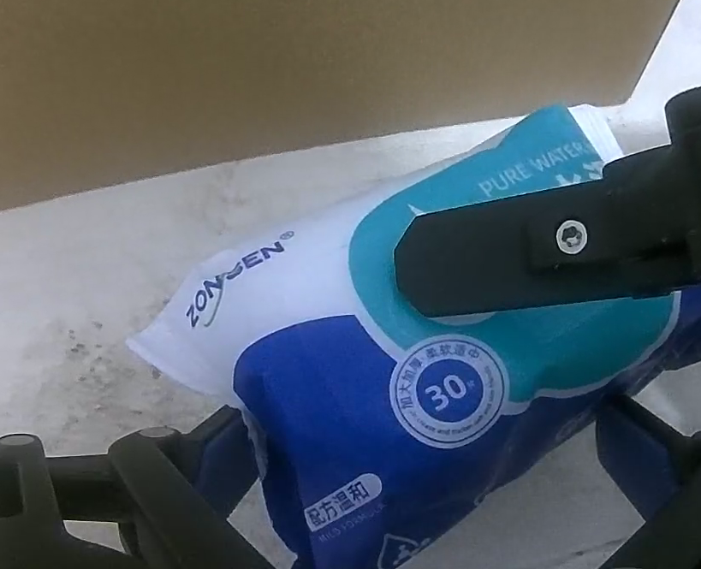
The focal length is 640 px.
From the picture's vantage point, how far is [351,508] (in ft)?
0.400

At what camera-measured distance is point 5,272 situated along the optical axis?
232 mm

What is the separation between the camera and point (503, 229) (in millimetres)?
104

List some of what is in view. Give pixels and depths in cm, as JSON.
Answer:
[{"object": "wipes", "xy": [342, 362], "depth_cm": 12.5}, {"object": "box", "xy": [265, 54], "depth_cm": 20.7}]

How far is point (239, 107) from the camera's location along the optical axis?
22.8cm

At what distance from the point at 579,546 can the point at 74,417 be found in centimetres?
17.1

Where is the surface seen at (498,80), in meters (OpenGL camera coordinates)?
(0.055, 0.078, -0.230)

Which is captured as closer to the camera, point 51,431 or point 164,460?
point 164,460

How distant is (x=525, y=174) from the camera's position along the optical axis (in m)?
0.138

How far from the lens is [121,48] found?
0.612 ft

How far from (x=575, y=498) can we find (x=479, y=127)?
149 mm

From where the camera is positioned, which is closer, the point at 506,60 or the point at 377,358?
the point at 377,358

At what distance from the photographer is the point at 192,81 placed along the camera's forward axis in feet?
0.689

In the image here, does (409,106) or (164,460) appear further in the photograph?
(409,106)

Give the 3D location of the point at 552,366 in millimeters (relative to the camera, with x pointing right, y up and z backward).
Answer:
(40, -17, -122)

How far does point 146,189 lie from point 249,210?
0.045 meters

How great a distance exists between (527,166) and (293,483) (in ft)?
0.281

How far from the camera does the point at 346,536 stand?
123 millimetres
